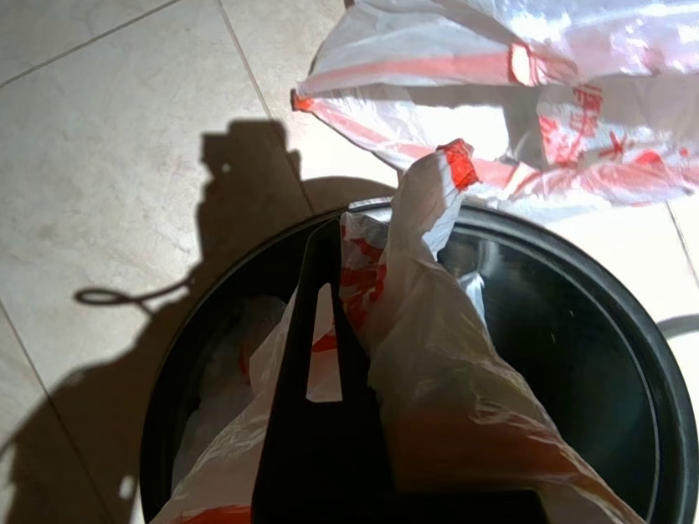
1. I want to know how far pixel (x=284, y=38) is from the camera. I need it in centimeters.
About 50.6 cm from the camera.
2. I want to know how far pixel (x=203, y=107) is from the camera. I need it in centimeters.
About 50.7 cm from the camera.
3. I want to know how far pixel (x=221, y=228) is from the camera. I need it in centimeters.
About 51.8 cm from the camera.
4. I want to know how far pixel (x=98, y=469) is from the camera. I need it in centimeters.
About 52.7 cm from the camera.
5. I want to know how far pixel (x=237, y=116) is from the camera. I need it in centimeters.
About 50.9 cm from the camera.
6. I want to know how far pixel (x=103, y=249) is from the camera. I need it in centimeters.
About 51.6 cm from the camera.
